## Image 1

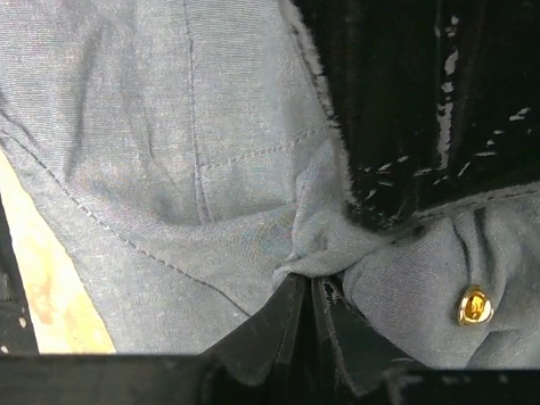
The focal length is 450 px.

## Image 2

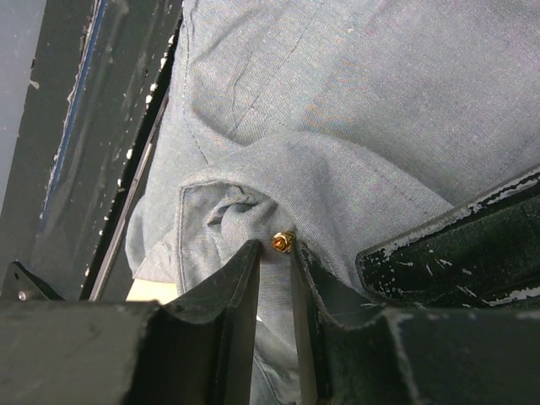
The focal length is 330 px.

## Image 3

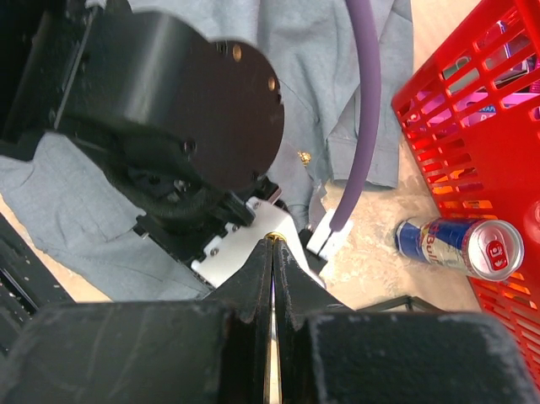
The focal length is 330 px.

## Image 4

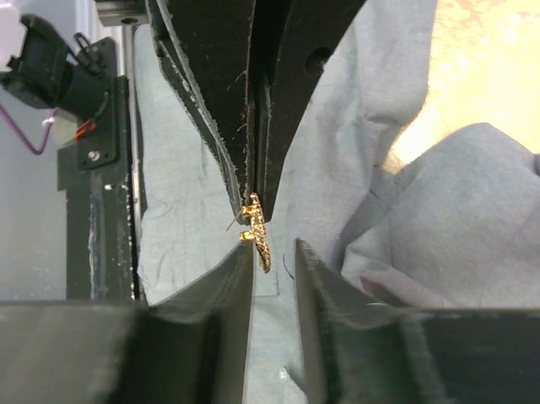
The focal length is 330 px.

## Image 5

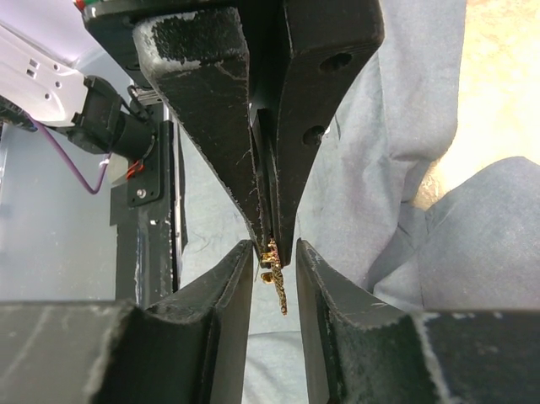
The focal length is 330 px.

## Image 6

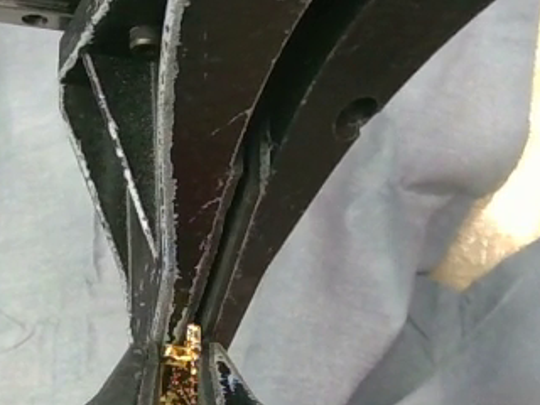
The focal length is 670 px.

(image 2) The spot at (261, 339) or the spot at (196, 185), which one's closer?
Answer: the spot at (196, 185)
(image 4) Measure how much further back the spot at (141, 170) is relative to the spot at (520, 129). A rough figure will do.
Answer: 6 inches
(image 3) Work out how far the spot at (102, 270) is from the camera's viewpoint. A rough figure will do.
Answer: 13 inches
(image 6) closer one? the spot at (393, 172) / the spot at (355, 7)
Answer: the spot at (355, 7)
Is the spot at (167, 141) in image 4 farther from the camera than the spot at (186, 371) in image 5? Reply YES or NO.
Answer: YES
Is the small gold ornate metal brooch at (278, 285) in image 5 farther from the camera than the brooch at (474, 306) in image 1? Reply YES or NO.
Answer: YES
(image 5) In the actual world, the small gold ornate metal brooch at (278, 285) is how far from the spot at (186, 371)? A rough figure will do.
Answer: 4 inches
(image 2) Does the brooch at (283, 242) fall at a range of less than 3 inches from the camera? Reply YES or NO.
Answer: NO
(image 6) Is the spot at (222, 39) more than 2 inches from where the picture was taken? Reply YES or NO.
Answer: YES
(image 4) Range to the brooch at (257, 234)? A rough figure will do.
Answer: 5 inches
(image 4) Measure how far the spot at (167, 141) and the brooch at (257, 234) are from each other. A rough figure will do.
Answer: 13 inches
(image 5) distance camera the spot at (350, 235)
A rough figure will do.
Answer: 10 inches
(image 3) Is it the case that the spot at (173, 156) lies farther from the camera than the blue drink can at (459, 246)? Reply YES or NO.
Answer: NO
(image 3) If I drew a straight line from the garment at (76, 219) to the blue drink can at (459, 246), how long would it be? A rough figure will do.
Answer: 15 inches
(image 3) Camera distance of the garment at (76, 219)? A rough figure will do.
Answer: 14 inches
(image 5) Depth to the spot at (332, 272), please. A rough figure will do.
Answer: 4 inches
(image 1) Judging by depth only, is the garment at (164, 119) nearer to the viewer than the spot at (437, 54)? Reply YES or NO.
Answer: NO
